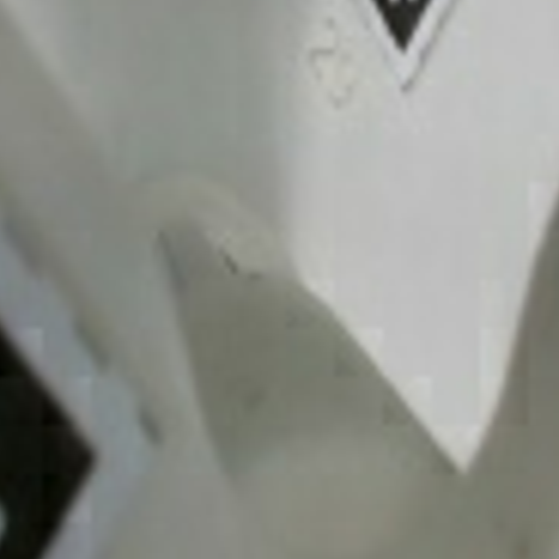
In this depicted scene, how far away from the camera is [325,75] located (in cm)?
17.7

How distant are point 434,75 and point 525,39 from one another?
0.061 ft

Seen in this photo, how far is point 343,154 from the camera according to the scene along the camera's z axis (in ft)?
0.586

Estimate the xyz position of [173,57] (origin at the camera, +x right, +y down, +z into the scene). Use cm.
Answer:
(-1.8, -2.1, 16.7)

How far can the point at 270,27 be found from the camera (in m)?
0.172

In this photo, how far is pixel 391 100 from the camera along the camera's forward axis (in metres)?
0.180

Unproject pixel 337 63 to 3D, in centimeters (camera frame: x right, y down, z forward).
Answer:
(1.1, -2.2, 17.7)

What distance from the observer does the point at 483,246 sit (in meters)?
0.187

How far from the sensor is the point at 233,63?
0.170 m

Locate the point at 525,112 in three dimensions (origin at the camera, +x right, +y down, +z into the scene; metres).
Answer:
(0.048, -0.018, 0.186)

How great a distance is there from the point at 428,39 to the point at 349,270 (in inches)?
1.12

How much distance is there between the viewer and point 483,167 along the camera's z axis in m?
0.186

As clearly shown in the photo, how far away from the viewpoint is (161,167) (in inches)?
6.35

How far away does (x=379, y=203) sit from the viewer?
18.2cm
